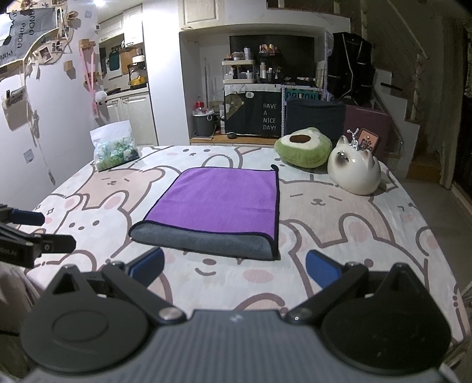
> Width of the grey underside seen at (251,246) please. Tell me briefly.
It measures about 0.040 m.
> How much distance separates the camera from the green avocado plush? Tell me briefly.
It's roughly 0.588 m from the lens.
> Could you estimate how far the white ceramic cat seen at (354,169) is from the camera? Tell me briefly.
0.494 m, roughly.
> Tell me the distance from the viewpoint to the grey underside seen at (251,246). Tell me briefly.
Somewhere near 0.379 m.
